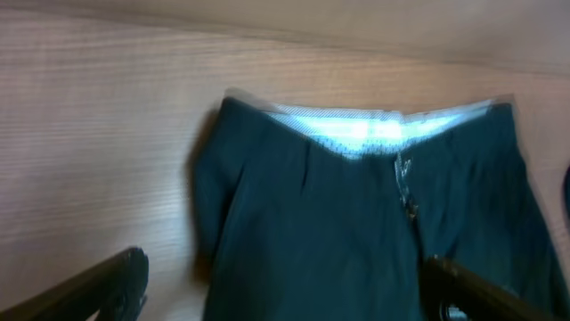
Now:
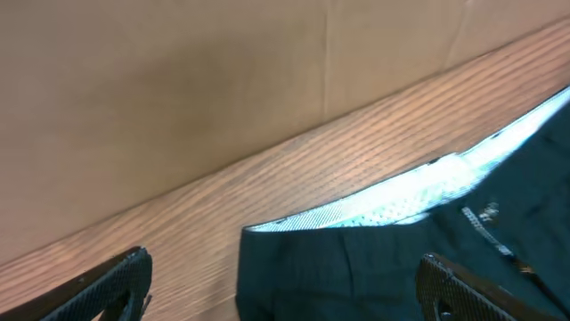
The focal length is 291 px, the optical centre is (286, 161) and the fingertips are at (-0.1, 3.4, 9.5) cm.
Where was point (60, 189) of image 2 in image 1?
out of view
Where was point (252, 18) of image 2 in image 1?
out of view
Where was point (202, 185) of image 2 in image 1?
[170, 36]
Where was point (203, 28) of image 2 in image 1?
out of view
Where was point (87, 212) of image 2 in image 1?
out of view
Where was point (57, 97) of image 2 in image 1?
out of view
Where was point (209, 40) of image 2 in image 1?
out of view
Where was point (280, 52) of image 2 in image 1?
out of view
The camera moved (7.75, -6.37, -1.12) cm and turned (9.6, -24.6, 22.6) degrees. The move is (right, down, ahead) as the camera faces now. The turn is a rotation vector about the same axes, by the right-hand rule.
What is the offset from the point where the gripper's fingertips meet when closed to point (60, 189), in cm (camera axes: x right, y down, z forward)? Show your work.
In image 1: out of view, so can't triangulate
Estimated depth: about 23.6 cm
Right of the camera: about -18.6 cm
Down from the camera: about 2.3 cm
Offset = (right, down, depth) - fingertips = (-18.6, 2.3, 23.6) - (-0.1, 3.4, 9.5) = (-18.5, -1.1, 14.1) cm
Is that point where the fingertips would close? no
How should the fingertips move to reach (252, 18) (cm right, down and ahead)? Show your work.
In image 1: out of view, so can't triangulate
Estimated depth: about 18.1 cm
Right of the camera = (x - centre x) * depth / focal length = (252 - 286) * 18.1 / 291 = -2.1 cm
Down from the camera = (y - centre y) * depth / focal length = (18 - 161) * 18.1 / 291 = -8.9 cm
Offset = (right, down, depth) - fingertips = (-2.1, -8.9, 18.1) - (-0.1, 3.4, 9.5) = (-2.0, -12.3, 8.6) cm
Is that point where the fingertips would close? no
